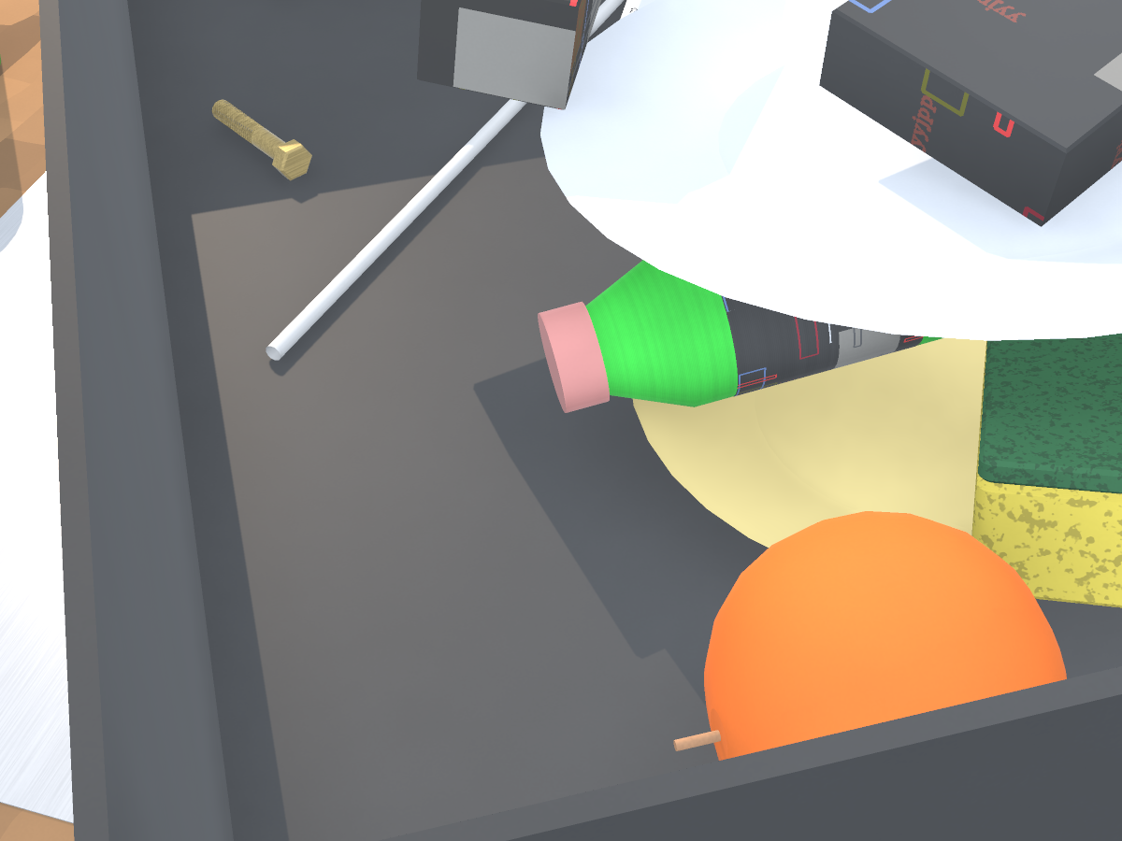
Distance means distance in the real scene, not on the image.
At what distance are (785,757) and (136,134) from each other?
0.430 metres

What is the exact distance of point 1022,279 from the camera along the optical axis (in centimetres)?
39.9

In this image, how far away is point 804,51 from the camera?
1.724ft

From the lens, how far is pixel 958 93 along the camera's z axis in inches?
16.68

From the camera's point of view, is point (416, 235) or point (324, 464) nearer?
point (324, 464)

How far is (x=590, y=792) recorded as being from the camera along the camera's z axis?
0.197 metres

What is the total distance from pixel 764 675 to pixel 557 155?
186mm

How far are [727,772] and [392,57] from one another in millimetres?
503

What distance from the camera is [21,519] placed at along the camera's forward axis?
471 millimetres

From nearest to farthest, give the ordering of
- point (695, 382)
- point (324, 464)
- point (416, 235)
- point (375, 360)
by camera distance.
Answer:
point (695, 382) < point (324, 464) < point (375, 360) < point (416, 235)

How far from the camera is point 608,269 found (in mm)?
548

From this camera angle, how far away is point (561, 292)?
0.539 meters

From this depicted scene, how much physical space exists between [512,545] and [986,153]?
169 mm

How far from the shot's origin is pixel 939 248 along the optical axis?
425 millimetres

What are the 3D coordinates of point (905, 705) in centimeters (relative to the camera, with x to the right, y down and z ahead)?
(6.9, 5.7, 32.0)

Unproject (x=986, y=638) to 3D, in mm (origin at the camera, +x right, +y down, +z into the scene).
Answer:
(87, 45, 326)

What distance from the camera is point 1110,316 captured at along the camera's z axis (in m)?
0.377

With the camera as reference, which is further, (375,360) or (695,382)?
(375,360)

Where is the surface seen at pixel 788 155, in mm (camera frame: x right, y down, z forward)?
(67, -78, 472)

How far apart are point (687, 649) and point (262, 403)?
0.533ft

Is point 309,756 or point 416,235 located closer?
point 309,756

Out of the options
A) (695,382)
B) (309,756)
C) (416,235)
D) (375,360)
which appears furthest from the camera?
(416,235)

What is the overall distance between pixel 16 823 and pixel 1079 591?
0.264 m
